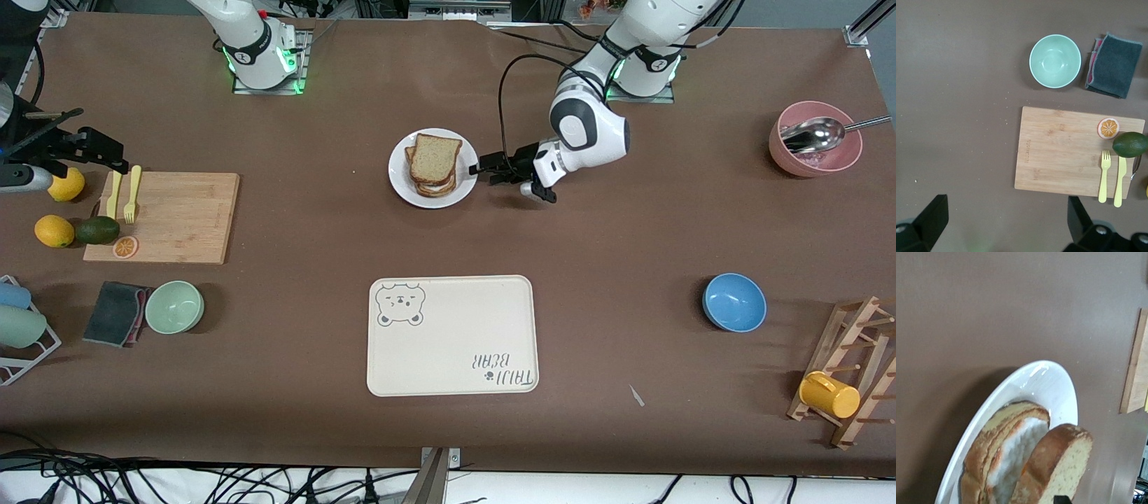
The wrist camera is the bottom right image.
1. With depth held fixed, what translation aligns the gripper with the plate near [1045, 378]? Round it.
6 cm right, then 7 cm up.
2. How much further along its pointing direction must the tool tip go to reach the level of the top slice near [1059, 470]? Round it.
4 cm.
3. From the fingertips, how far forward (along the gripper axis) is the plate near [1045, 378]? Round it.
10 cm.
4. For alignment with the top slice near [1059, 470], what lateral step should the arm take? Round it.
6 cm right.
